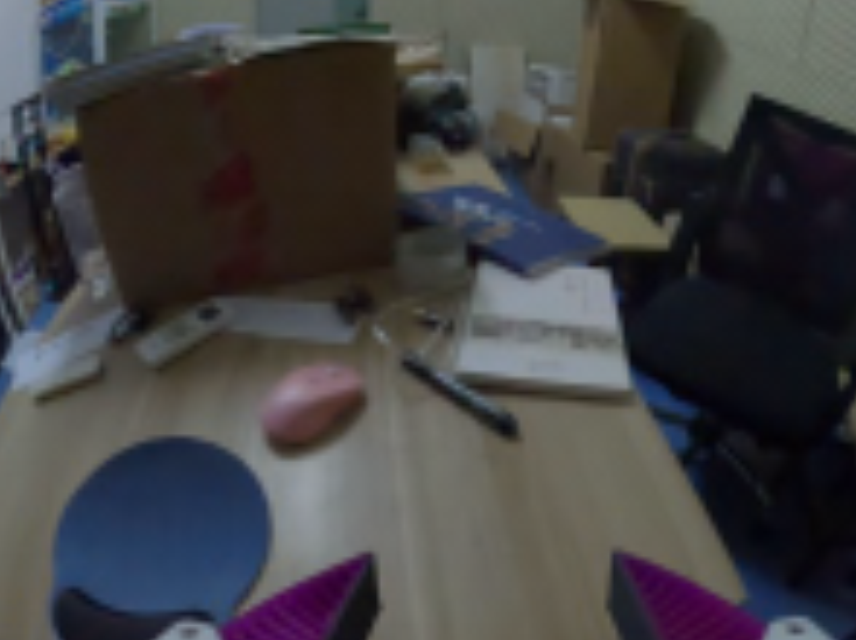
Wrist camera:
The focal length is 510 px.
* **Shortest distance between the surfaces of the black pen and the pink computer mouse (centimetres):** 5.3 centimetres
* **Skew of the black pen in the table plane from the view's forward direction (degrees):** 40 deg
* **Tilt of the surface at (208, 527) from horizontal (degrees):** 1 deg
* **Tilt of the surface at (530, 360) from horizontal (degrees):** 1 deg
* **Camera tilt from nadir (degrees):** 54 deg
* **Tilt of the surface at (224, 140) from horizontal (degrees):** 88 deg
